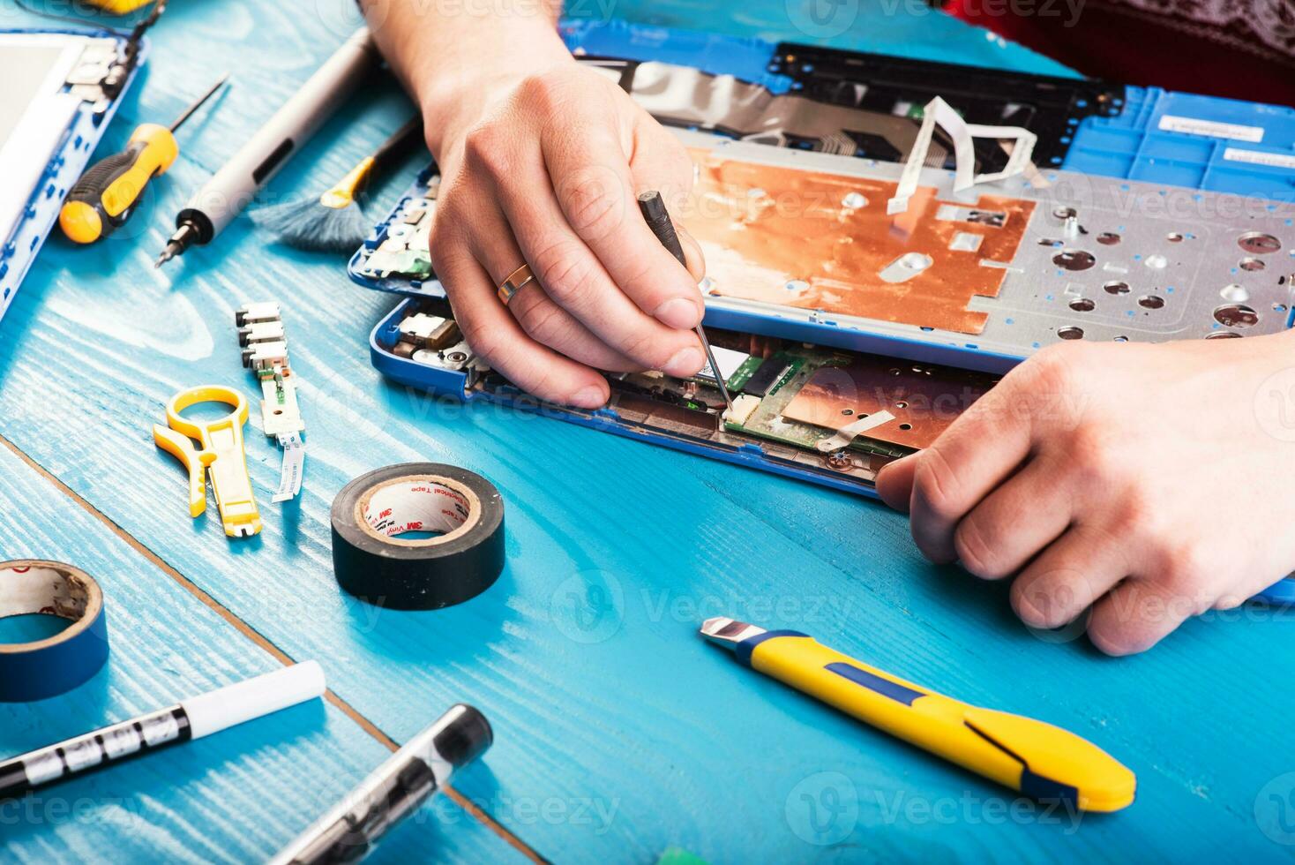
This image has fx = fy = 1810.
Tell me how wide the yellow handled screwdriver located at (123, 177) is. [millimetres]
24 mm
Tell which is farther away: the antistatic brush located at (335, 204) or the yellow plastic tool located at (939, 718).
The antistatic brush
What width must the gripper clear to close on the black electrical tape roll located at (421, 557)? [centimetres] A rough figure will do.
6 cm
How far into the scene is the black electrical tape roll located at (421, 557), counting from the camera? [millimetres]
609 mm
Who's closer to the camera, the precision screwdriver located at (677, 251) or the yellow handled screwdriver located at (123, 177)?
The precision screwdriver
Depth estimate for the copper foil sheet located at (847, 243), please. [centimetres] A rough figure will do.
74 cm
